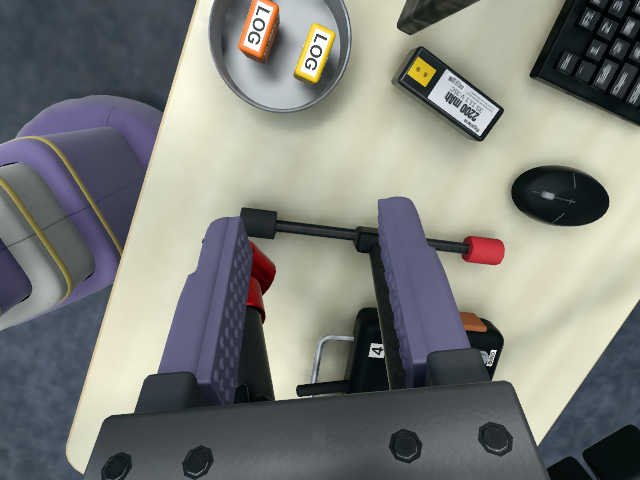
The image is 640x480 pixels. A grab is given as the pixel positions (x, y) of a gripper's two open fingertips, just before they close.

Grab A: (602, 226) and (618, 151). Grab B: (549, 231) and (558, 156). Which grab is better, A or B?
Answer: B

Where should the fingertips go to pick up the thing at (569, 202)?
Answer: [[548, 231], [566, 155]]

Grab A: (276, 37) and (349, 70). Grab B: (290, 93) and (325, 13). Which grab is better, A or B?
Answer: B

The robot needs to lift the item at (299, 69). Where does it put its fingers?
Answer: [[292, 45], [333, 65]]

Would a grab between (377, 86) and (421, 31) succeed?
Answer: No

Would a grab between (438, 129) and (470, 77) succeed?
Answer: Yes

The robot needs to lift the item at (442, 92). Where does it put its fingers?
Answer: [[425, 124], [463, 67]]

